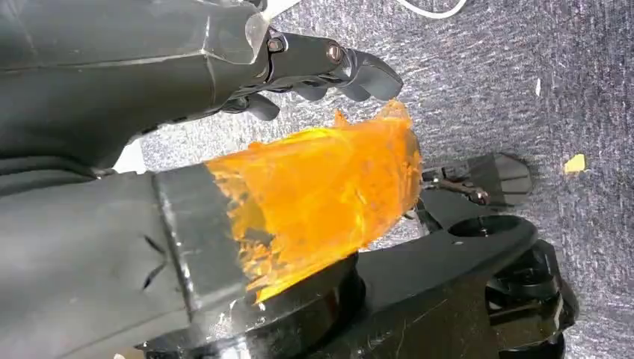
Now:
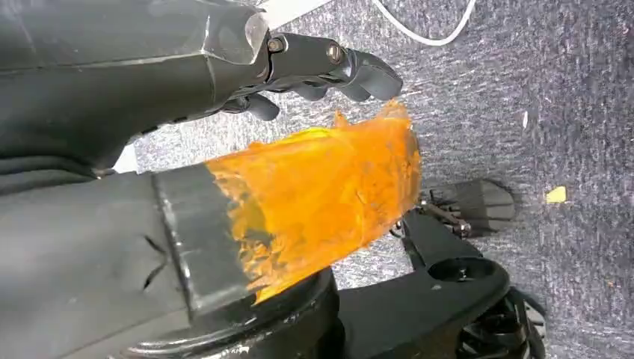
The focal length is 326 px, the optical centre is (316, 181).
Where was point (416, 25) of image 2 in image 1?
[419, 0]
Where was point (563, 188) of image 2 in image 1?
[581, 156]
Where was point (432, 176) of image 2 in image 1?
[443, 154]
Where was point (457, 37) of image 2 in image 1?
[463, 8]
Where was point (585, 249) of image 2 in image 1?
[608, 218]
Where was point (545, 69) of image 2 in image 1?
[557, 33]
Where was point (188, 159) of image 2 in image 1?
[195, 155]
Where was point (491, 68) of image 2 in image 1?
[500, 37]
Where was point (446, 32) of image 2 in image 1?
[451, 3]
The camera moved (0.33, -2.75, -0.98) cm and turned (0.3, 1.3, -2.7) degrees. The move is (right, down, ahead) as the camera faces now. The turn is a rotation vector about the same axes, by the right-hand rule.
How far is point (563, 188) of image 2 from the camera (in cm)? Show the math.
Match in image 1: (581, 156)
Lens distortion: small
With the camera's turn undone = (581, 156) rotated by (-0.3, -1.3, 2.7) degrees = (570, 170)
Disparity in y = 170 − 188 = -18 px
Pixels from centre = 170 − 181 = -11 px
Depth = (focal length × move down − pixels from centre × move ahead) / disparity = (326 × (-2.75) − (-11) × (-0.98)) / (-18) = (-896.5 − 10.78) / (-18) = -907.28 / (-18) = 50.4 cm
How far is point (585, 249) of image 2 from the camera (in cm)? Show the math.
Match in image 1: (608, 218)
Lens distortion: small
With the camera's turn undone = (608, 218) rotated by (-0.3, -1.3, 2.7) degrees = (593, 232)
Disparity in y = 232 − 249 = -17 px
Pixels from centre = 232 − 181 = 51 px
Depth = (focal length × move down − pixels from centre × move ahead) / disparity = (326 × (-2.75) − 51 × (-0.98)) / (-17) = (-896.5 − (-49.98)) / (-17) = -846.52 / (-17) = 49.8 cm
